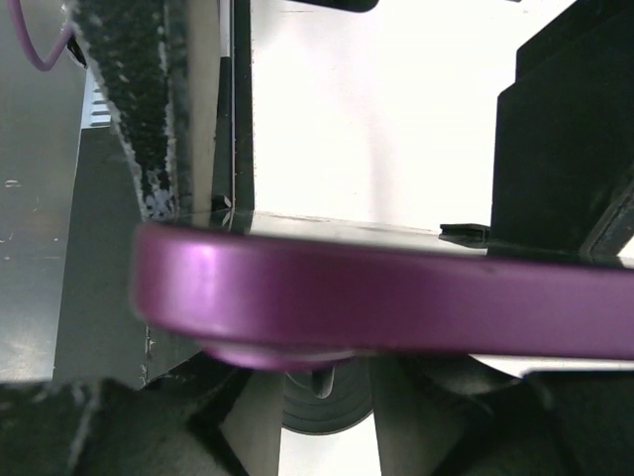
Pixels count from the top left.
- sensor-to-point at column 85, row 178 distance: 35.3 cm.
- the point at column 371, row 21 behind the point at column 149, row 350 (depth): 8.4 cm.
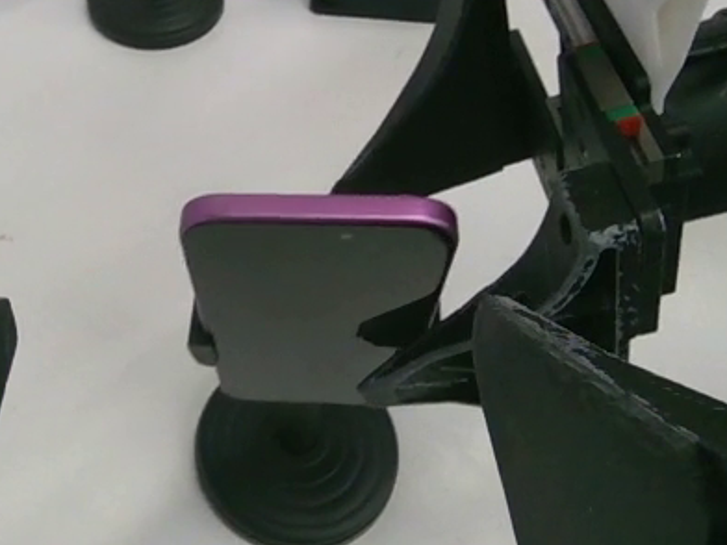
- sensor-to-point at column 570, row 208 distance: 19.5 cm.
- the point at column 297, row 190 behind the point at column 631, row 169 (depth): 35.0 cm.
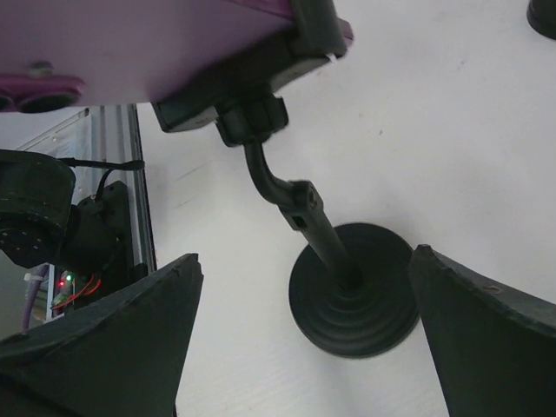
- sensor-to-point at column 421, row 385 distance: 25.3 cm.
